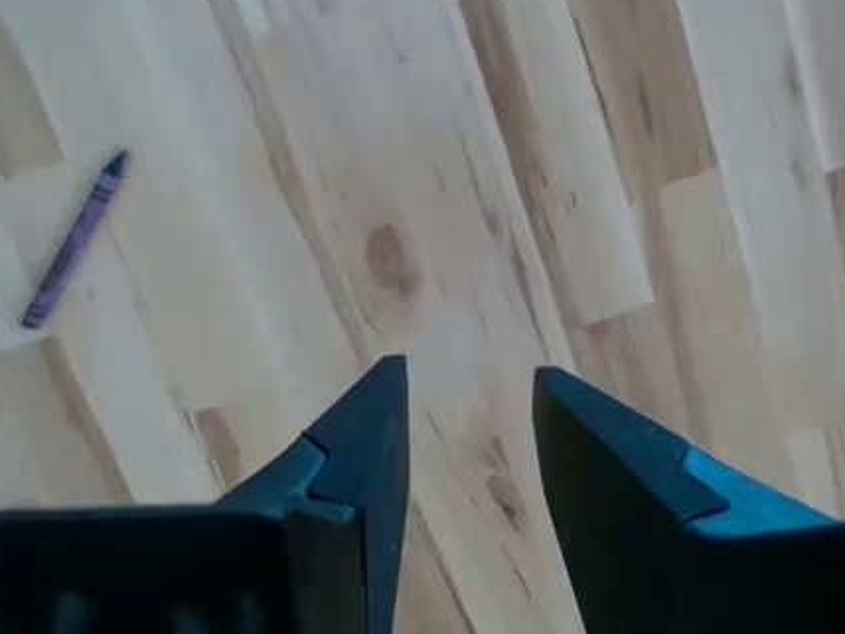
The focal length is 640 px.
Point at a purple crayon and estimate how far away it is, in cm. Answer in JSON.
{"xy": [52, 287], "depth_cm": 28.6}
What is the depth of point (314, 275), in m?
0.288
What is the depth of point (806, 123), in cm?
28.0
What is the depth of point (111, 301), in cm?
28.9
